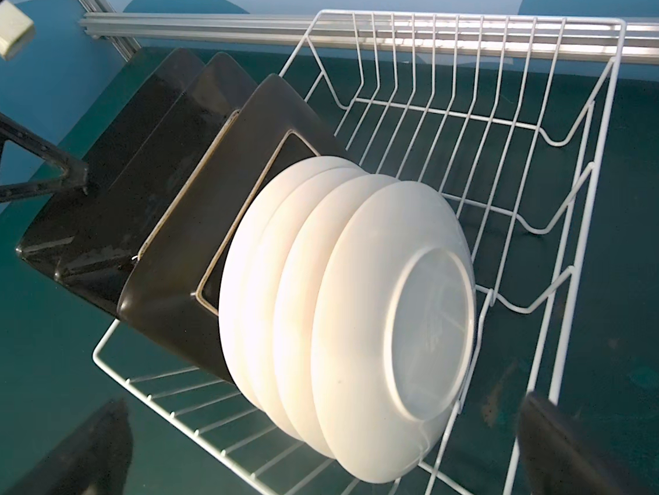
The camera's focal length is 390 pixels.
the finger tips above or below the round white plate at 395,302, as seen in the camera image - below
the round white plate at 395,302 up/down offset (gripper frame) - down: 3.3 in
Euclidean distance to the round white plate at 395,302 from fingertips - 6.4 in
